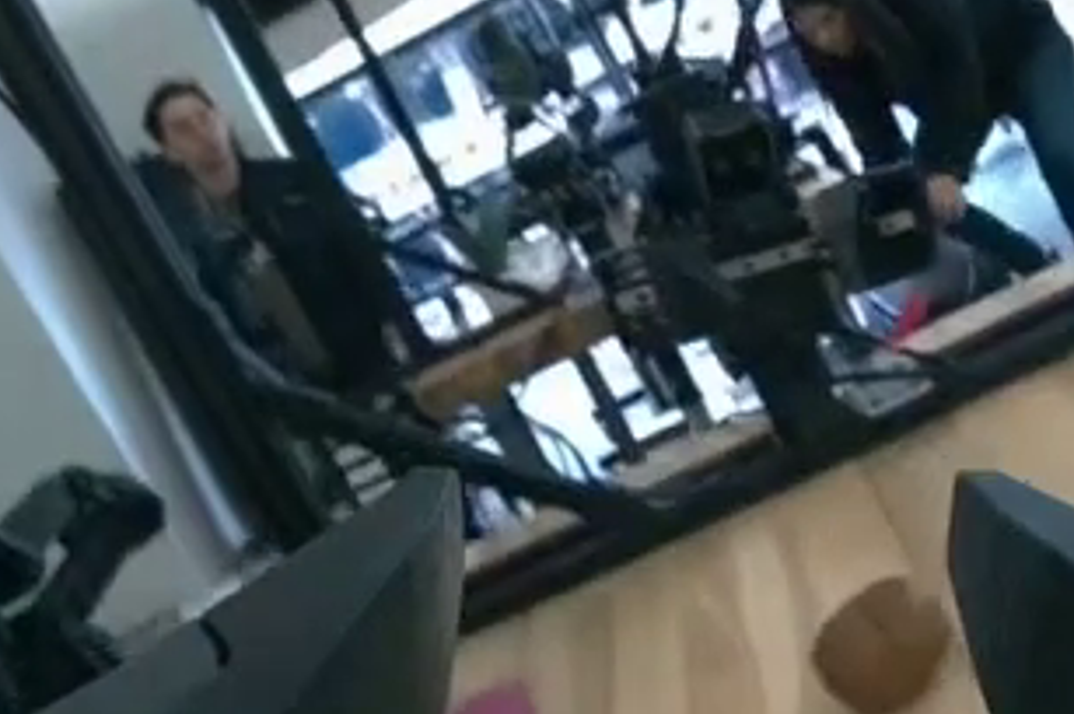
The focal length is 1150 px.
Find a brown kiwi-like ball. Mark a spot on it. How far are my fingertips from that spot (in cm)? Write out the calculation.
Where the fingertips would meet: at (738, 525), depth ≈ 10.9 cm
Brown kiwi-like ball: at (886, 638), depth ≈ 52.2 cm
Ahead = object depth - fingertip depth = 52.2 - 10.9 = 41.3 cm
Right of the fingertips ≈ 10.8 cm
Down from the fingertips ≈ 12.2 cm
Total distance = √(ahead² + right² + down²) = √(41.3² + 10.8² + 12.2²) = 44.4 cm
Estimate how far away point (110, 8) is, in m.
3.954
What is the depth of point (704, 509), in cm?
82.2
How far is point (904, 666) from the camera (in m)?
0.518
